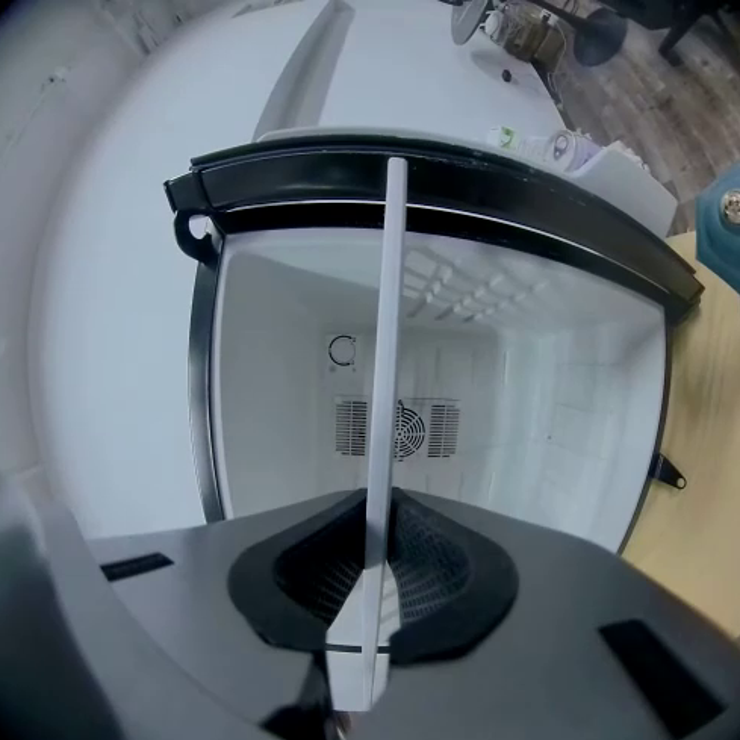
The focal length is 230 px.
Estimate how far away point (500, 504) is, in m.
0.373
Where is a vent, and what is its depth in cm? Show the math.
Pixel: (351, 412)
Endpoints: (351, 400), (351, 456)
Size in pixels = 456 - 400 = 56 px
Actual size ≈ 9.0 cm
Depth = focal length · actual size / size in pixels = 230 · 9.0 / 56 = 37.0 cm
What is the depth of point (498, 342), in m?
0.352
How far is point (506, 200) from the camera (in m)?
0.101
